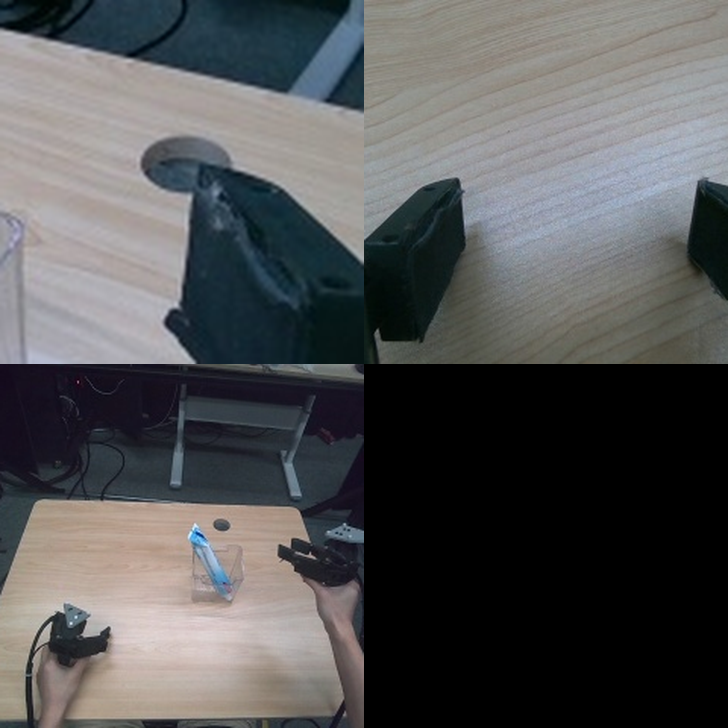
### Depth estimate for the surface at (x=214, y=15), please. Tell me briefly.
Looks like 1.796 meters.

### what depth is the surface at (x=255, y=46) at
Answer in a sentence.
The surface at (x=255, y=46) sits about 1.704 meters away.

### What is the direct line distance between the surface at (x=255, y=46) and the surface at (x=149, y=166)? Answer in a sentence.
The distance is about 1.306 meters.

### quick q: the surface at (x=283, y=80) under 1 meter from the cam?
No.

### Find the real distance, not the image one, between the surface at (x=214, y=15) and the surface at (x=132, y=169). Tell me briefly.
Roughly 1.421 meters in a straight line.

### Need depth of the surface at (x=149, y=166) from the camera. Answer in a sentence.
The depth is 0.441 meters.

